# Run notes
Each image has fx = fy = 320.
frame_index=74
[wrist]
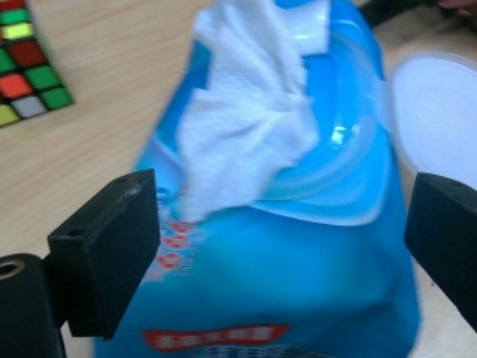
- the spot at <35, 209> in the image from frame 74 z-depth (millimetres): 198
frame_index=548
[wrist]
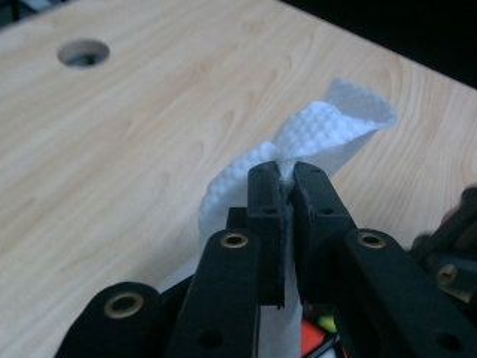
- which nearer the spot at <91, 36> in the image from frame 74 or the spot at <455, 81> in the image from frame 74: spot at <455, 81> in the image from frame 74
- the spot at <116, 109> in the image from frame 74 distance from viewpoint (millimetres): 246
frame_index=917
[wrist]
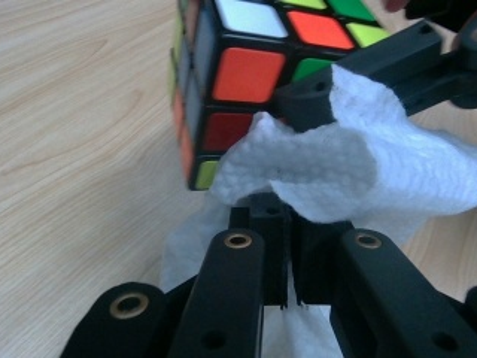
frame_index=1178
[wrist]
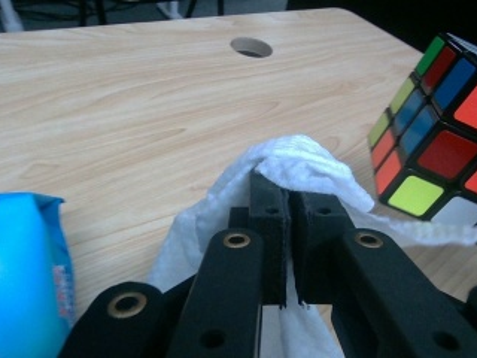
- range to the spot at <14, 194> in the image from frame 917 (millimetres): 175
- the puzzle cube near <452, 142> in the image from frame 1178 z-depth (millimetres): 99
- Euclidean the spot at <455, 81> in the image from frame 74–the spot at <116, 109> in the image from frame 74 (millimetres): 273
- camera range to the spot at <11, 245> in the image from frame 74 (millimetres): 185
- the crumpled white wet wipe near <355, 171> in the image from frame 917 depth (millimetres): 70
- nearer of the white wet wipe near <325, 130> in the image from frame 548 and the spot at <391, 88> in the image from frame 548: white wet wipe near <325, 130> in the image from frame 548
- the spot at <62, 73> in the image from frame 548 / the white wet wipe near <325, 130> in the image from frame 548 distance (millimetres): 288
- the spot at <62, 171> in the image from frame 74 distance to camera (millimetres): 214
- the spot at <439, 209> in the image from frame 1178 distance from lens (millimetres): 114
